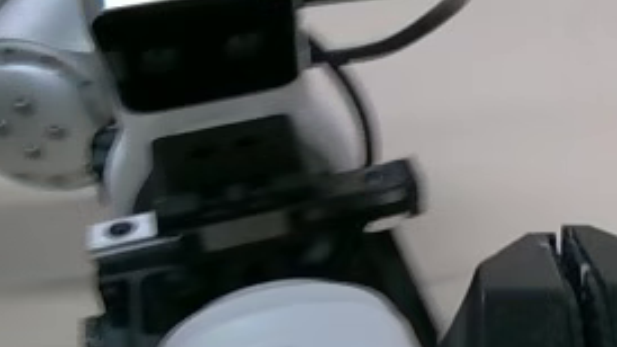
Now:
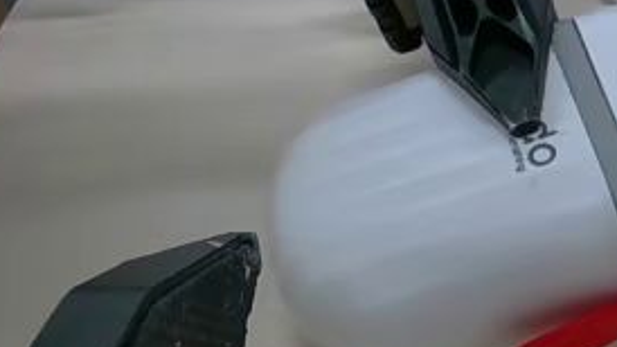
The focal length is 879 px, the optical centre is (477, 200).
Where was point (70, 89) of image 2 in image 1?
out of view
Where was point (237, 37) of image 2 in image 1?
[29, 312]
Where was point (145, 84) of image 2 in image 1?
out of view
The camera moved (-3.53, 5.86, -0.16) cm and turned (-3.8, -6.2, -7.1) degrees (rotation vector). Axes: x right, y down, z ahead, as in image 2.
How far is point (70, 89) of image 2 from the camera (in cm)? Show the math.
Match in image 1: out of view, so can't triangulate
Depth by eye ≈ 28.1 cm
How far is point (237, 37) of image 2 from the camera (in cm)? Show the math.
Match in image 1: (29, 312)
Lens distortion: small
Without the rotation = (29, 312) rotated by (3.8, 6.2, 7.1) degrees = (138, 202)
Shift in y = 202 - 37 = 165 px
Pixels from centre = 202 - 200 = 2 px
Depth = (focal length * move down - pixels from centre * move ahead) / shift = (879 * 5.86 - 2 * (-0.16)) / 165 = (5150.94 - (-0.32)) / 165 = 5151.26 / 165 = 31.2 cm
